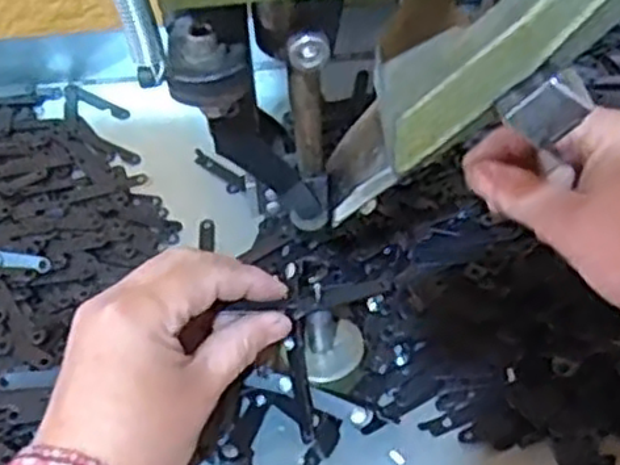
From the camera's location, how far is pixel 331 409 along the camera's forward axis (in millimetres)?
391

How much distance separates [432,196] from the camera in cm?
46.8

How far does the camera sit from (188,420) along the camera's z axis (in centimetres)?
33.9

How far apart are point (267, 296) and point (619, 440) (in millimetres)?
172

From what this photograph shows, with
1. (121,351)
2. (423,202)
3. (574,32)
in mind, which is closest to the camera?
(574,32)

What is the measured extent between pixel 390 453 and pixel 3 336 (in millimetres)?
198

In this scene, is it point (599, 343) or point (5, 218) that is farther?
point (5, 218)

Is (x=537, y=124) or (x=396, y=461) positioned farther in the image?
(x=396, y=461)

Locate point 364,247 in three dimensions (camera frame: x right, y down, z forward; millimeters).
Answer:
(29, 8, 455)

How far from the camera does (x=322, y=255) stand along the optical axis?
453 mm

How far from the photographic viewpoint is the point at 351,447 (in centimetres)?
38.9

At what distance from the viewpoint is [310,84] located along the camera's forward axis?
292mm

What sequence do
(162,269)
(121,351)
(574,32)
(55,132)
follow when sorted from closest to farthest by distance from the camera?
(574,32) < (121,351) < (162,269) < (55,132)

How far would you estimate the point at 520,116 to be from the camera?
0.247 metres

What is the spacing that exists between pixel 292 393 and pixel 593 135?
17.4 centimetres

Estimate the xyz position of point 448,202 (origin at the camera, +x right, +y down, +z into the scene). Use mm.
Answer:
(75, -16, 463)

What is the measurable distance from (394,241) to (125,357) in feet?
0.596

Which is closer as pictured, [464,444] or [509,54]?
[509,54]

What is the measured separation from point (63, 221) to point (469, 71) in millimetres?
298

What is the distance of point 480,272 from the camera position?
1.429ft

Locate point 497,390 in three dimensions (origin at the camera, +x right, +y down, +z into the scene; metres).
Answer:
(0.088, 0.075, 0.400)

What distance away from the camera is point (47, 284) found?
44.7 centimetres

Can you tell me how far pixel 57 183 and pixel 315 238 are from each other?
0.544ft
